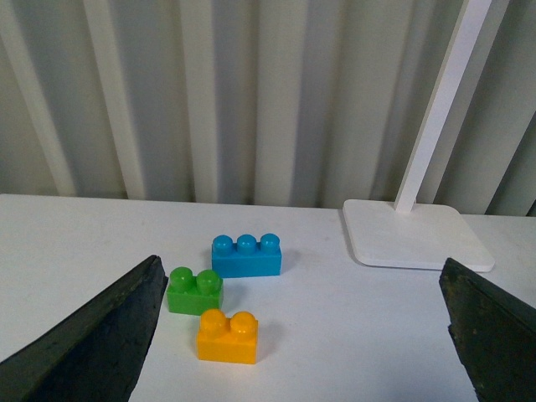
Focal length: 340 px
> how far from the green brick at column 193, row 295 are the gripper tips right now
12.7 inches
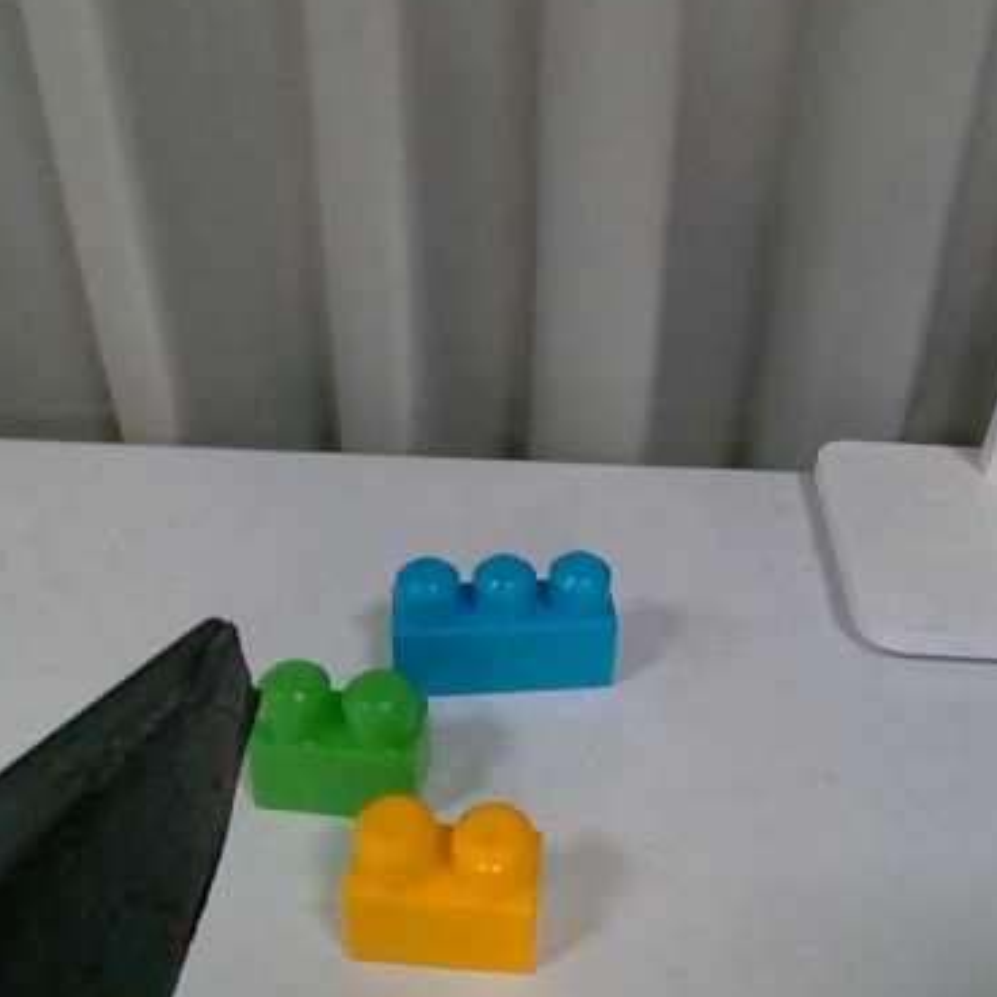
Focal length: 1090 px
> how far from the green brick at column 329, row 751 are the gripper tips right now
12.8 inches
